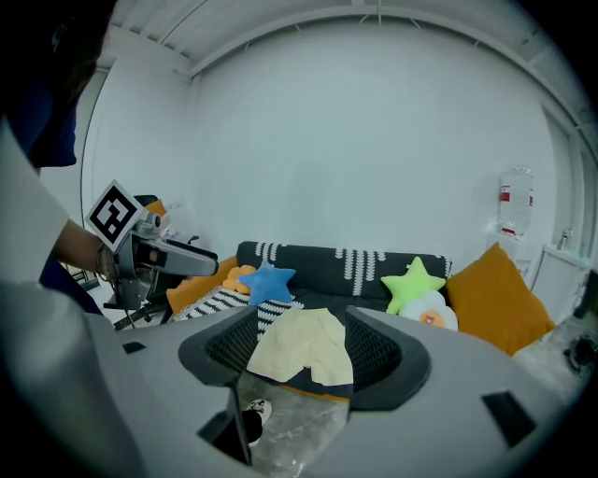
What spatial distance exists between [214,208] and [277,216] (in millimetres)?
705

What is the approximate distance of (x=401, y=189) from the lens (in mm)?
702

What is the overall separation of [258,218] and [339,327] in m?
0.90

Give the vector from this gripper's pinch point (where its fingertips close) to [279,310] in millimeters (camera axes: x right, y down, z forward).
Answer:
(-102, 336, 601)

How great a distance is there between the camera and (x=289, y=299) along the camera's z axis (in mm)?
784

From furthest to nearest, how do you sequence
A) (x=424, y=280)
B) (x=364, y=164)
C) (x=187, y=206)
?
(x=187, y=206) > (x=364, y=164) > (x=424, y=280)

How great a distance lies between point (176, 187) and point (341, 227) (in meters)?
1.85

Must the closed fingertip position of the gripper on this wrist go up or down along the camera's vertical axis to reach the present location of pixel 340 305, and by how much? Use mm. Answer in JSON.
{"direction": "down", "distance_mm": 332}

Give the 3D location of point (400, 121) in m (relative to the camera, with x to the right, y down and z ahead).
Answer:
(0.607, -0.707, 0.600)

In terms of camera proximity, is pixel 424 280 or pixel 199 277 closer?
pixel 424 280

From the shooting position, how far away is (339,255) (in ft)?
2.82

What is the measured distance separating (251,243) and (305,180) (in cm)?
62.7

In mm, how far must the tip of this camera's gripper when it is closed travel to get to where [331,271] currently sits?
799

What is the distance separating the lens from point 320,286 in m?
0.88

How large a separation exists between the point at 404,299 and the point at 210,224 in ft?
5.41

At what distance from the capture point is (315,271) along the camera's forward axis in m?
0.90

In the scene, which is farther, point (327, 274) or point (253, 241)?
point (253, 241)

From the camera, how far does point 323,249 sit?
2.986ft

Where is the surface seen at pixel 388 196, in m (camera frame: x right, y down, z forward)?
(0.520, -0.248, 0.739)

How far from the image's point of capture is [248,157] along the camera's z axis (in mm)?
984

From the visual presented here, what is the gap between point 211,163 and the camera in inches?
44.30

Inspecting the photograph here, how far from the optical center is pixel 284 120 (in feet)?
2.72

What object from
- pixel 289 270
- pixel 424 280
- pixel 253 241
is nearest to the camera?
pixel 424 280

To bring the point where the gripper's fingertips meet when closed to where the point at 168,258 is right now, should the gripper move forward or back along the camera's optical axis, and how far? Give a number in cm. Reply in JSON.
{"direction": "forward", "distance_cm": 2.9}

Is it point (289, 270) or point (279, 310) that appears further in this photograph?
point (289, 270)

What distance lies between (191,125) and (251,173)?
1209 millimetres

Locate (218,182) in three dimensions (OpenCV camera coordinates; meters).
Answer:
(-0.750, -0.512, 1.138)
